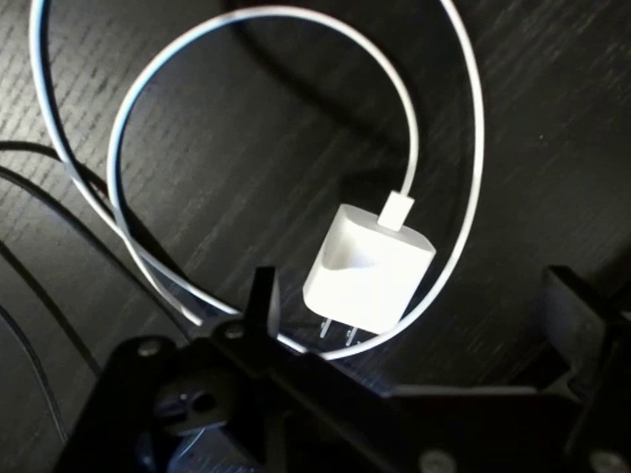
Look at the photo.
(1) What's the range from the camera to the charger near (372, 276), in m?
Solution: ~0.19 m.
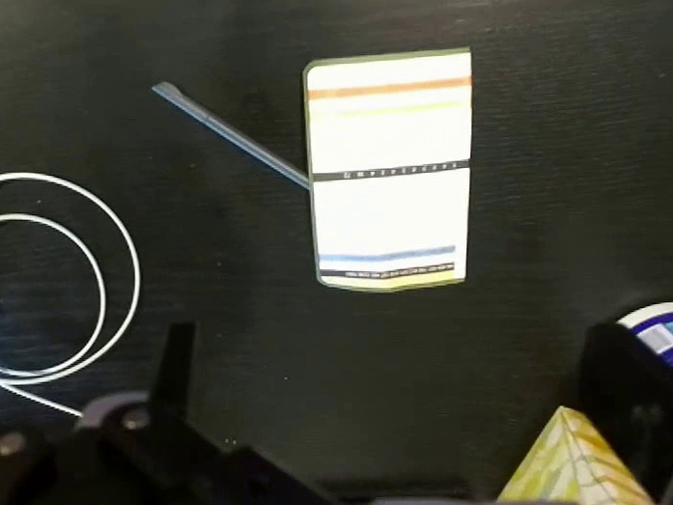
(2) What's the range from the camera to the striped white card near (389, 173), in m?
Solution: ~0.46 m.
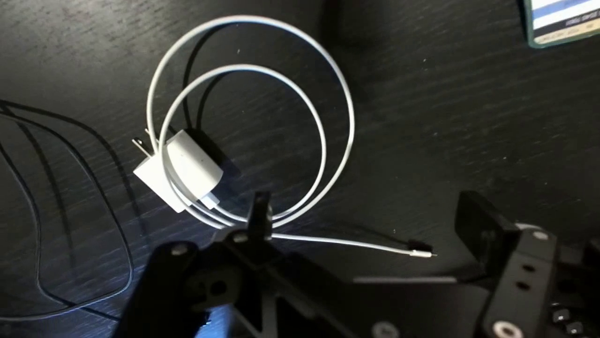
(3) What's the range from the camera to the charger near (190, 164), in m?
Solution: ~0.23 m.
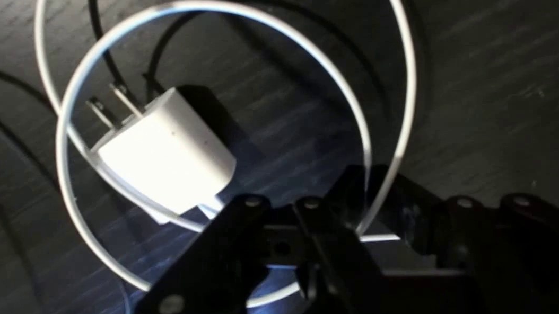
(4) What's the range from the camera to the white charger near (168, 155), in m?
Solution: ~0.16 m.
